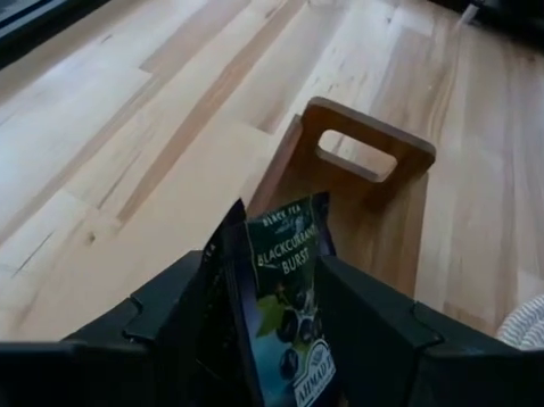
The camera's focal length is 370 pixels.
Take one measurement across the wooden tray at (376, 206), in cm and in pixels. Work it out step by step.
Actual size: about 7.6 cm
Edges: (279, 148), (421, 220)
Size in pixels = sqrt((421 - 279)^2 + (220 - 148)^2) = 159 px
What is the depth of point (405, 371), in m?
0.063
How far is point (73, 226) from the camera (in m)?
0.194
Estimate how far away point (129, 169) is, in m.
0.221
